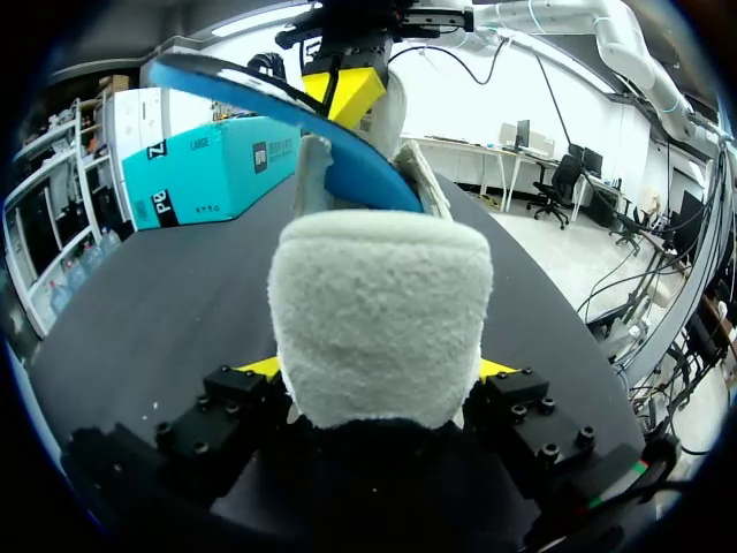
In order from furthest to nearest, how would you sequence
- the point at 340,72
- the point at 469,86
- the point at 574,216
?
the point at 574,216, the point at 469,86, the point at 340,72

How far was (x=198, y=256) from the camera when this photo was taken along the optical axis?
9.49 inches

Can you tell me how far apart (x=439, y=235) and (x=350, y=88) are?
0.104 m

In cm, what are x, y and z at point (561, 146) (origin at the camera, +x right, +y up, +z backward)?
(298.5, 197.7, -261.6)

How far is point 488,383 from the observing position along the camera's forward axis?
0.070m

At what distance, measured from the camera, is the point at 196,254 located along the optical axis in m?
0.246

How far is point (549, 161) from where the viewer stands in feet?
7.883

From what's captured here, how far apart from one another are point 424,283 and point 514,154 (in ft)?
10.111

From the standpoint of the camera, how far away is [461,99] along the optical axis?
7.908ft

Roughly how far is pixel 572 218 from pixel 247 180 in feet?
12.663

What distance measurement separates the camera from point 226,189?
0.974ft

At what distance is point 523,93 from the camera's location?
225.7 centimetres

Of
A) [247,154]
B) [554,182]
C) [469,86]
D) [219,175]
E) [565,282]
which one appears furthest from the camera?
[469,86]

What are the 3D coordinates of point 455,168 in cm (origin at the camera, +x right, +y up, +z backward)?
(112.7, 141.7, -302.7)

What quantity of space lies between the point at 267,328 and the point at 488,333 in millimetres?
162

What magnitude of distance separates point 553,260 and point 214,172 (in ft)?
7.671

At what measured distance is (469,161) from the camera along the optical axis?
116.32 inches

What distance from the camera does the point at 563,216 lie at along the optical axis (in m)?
2.478

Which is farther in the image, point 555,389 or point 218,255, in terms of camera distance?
point 218,255

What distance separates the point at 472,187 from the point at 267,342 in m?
3.584

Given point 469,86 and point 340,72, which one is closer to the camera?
point 340,72

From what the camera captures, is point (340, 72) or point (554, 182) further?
point (554, 182)

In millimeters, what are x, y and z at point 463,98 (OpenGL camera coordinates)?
(1155, 2229, -2399)
